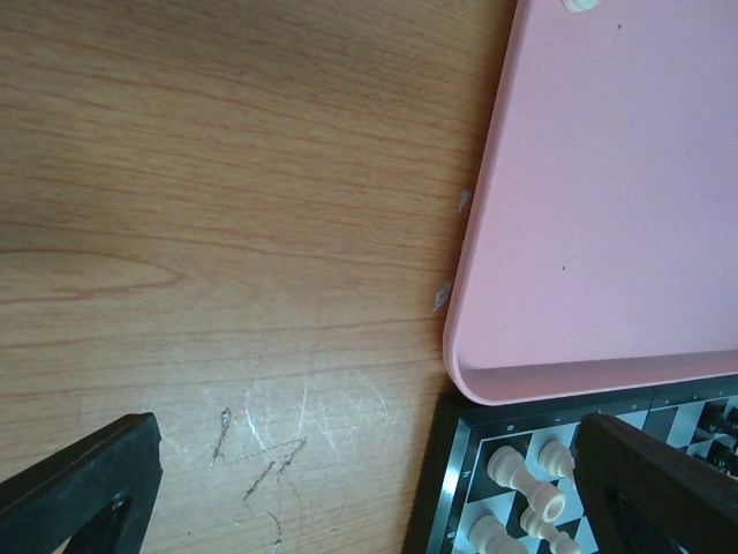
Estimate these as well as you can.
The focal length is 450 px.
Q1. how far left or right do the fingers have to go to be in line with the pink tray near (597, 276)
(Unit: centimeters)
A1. Around 11.2 centimeters right.

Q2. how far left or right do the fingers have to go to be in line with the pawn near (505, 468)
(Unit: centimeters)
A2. Around 6.0 centimeters right.

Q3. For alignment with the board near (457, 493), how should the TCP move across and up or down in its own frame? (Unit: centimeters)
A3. Move the gripper 3.9 centimeters right and 9.6 centimeters down.

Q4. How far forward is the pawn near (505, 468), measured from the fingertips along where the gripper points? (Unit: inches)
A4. 2.8 inches more.

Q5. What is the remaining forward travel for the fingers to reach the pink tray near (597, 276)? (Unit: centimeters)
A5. 12.8 centimeters.

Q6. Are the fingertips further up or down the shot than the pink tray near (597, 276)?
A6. In the shot, the fingertips appear further down.

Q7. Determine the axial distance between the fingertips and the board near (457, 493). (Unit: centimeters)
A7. 6.7 centimeters or so.

